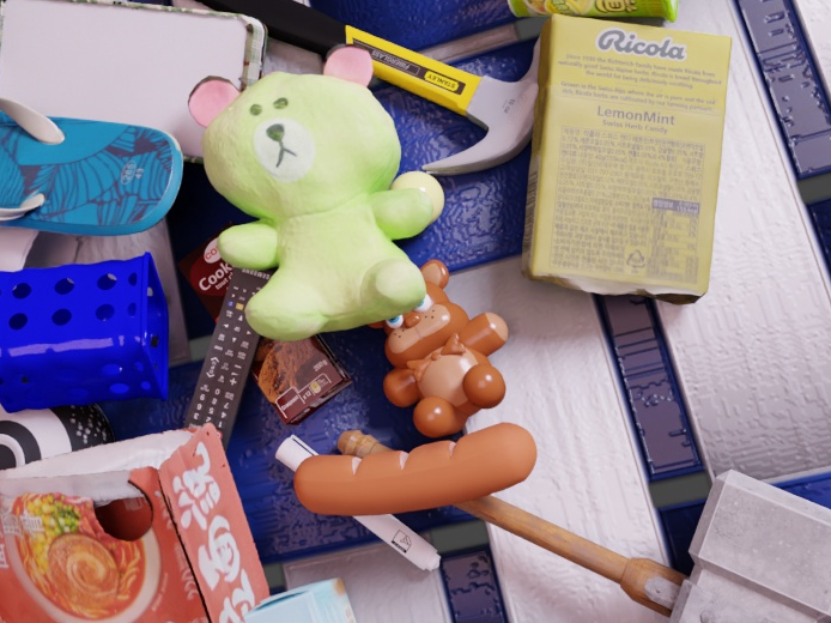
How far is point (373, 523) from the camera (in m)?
0.739
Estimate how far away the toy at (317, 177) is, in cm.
73.6
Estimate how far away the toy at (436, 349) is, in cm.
73.6
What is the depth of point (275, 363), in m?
0.770
